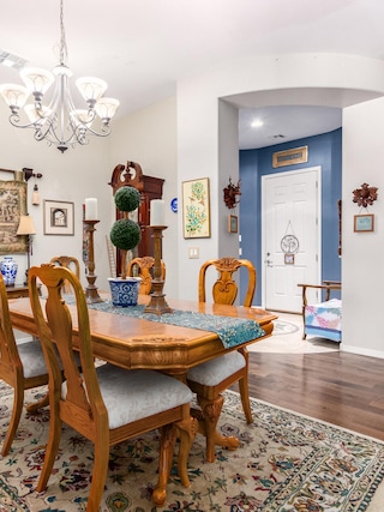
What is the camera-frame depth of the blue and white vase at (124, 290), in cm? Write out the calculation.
Edge pixels: (108, 282), (140, 282)
Physical span parallel to the image plane: about 18.6 cm
Span in pixels = 140 - 108 = 32 px
Focal length: about 380 px
Depth = focal length * physical span / span in pixels = 380 * 18.6 / 32 = 220.9 cm
